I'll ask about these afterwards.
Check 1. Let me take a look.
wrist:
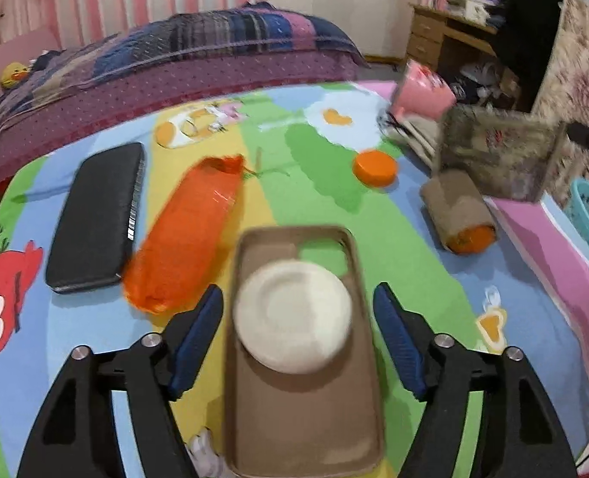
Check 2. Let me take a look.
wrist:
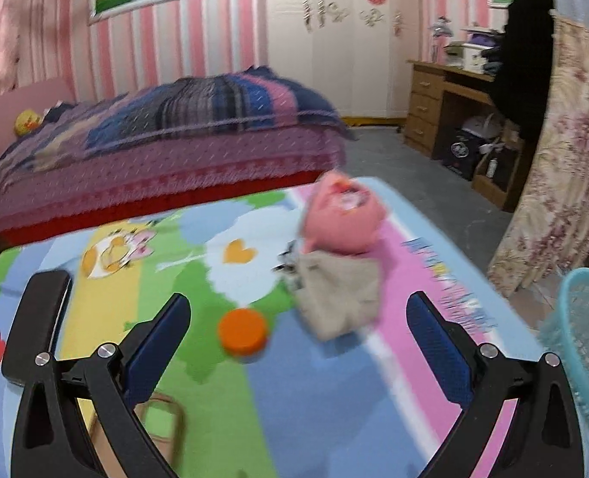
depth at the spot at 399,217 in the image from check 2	32 cm
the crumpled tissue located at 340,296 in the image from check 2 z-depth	21 cm
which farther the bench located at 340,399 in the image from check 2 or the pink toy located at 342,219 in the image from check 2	The pink toy
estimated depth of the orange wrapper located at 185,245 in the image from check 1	16 cm
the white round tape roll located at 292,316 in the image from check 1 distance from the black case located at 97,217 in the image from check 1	17 cm
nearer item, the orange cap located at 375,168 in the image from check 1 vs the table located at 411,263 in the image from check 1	The table
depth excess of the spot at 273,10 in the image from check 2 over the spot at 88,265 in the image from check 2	131 cm
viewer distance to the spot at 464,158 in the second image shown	149 cm
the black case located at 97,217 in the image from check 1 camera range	16 cm
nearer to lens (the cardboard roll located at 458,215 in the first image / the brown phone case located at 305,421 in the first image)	The brown phone case
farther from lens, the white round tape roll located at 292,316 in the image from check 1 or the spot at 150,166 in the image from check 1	The spot at 150,166 in the image from check 1
